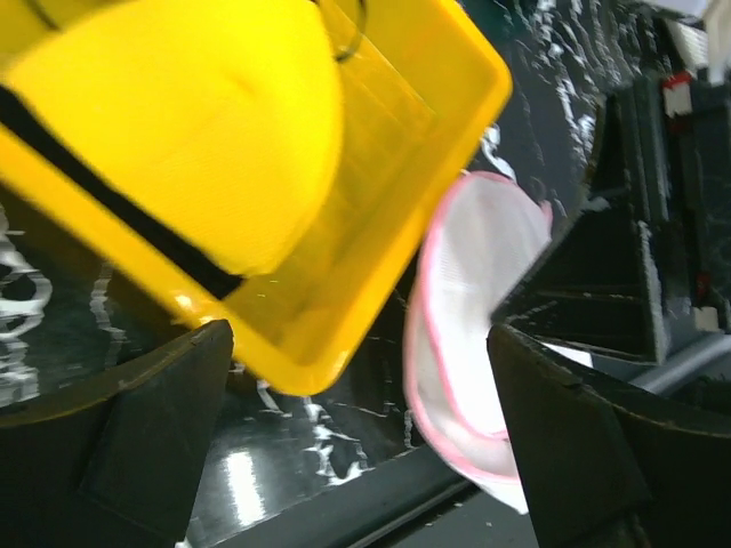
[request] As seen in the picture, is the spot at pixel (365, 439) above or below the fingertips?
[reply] below
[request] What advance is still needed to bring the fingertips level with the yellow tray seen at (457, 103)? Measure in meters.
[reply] 0.209
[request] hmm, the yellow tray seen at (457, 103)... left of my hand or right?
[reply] right
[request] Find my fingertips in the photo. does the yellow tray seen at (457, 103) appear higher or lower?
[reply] higher
